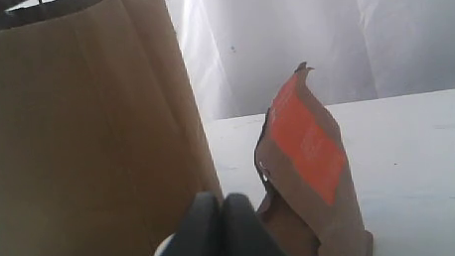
Input: How far to the side of the end effector does the bag at (51, 153) lie?
(a) right by 104 millimeters
(b) left by 104 millimeters
Output: (b) left by 104 millimeters
Input: would 85 millimeters of forward travel leave the gripper short of the bag at (51, 153)
(a) No
(b) Yes
Output: (b) Yes
